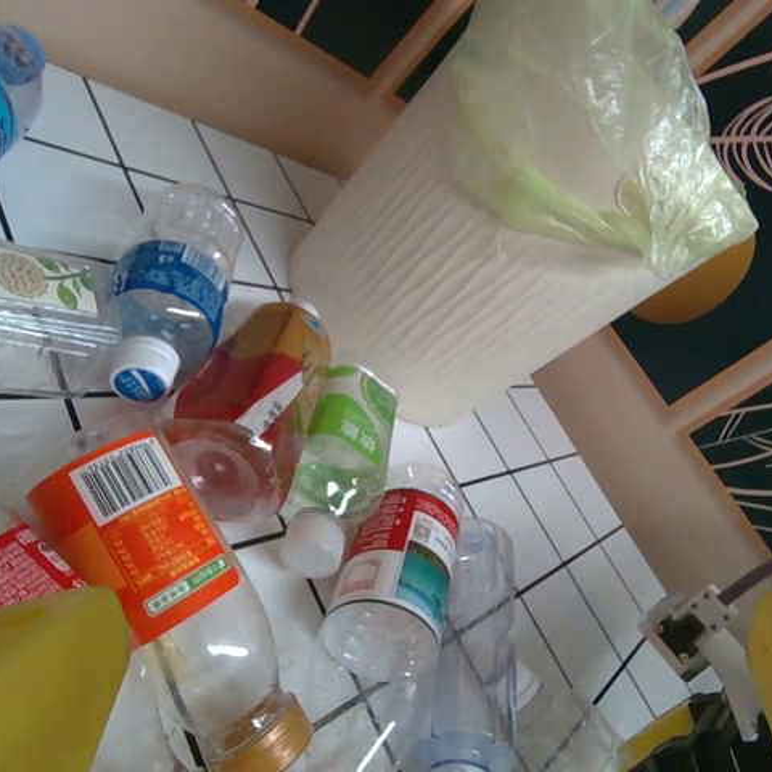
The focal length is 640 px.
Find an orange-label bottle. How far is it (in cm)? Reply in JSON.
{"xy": [118, 510], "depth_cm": 24.4}
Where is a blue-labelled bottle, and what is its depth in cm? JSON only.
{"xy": [171, 280], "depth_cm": 33.8}
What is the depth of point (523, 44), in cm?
36.4
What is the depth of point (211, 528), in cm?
26.8
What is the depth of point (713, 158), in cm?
37.2
